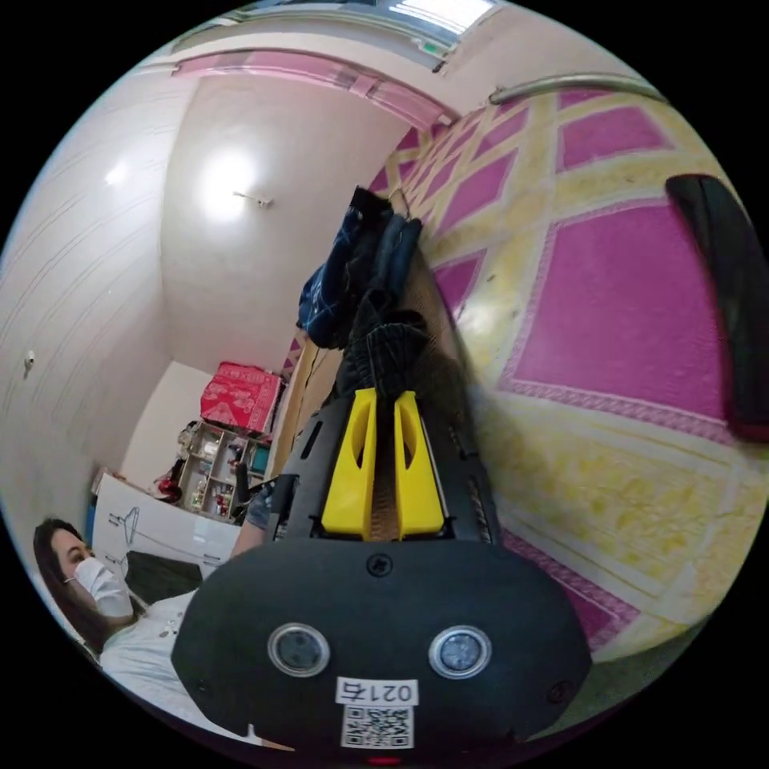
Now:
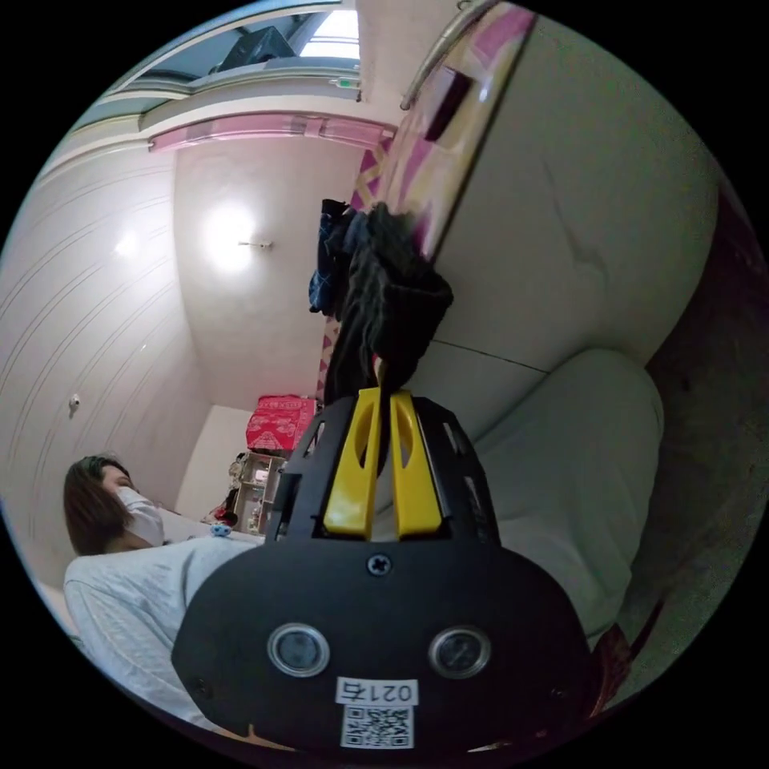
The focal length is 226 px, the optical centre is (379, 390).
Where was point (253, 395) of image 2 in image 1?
[215, 358]
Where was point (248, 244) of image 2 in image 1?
[244, 197]
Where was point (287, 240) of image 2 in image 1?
[289, 200]
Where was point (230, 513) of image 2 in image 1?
[174, 486]
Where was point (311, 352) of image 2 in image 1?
[285, 328]
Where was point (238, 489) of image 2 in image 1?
[185, 461]
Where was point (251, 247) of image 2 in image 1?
[246, 200]
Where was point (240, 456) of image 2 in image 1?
[191, 424]
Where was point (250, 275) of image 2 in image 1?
[238, 231]
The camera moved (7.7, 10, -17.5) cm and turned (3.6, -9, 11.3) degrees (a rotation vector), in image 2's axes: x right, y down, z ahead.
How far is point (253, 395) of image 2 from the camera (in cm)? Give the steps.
Same point in image 1: (215, 358)
Lens distortion: too large to triangulate
Depth ≈ 341.9 cm
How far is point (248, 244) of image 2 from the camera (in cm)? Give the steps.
Same point in image 1: (244, 197)
Lens distortion: too large to triangulate
Depth ≈ 183.0 cm
